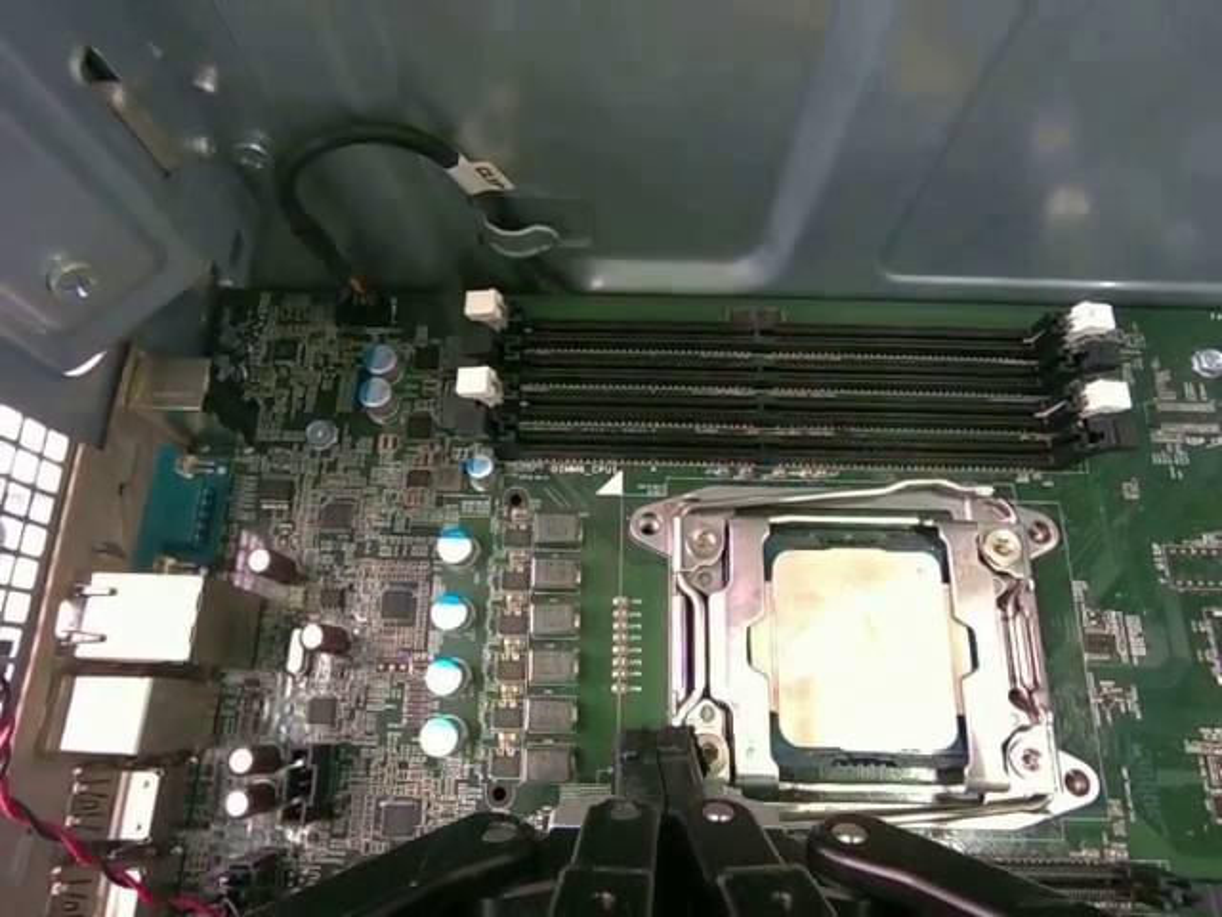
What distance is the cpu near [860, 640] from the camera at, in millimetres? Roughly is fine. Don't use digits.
One hundred sixty-six millimetres.
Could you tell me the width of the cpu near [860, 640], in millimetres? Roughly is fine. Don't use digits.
Forty-four millimetres.
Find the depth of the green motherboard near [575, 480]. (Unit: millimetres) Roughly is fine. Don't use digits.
One hundred eighty-five millimetres.
